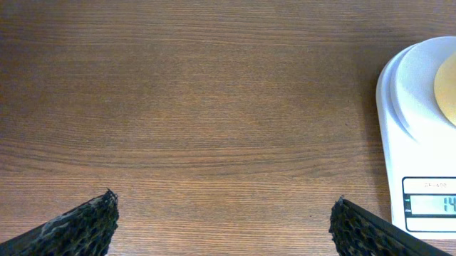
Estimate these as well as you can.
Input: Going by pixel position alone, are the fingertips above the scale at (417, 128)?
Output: No
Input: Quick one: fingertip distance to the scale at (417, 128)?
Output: About 0.245m
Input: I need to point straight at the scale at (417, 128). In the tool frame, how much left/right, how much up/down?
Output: Right: 0.196m and down: 0.032m
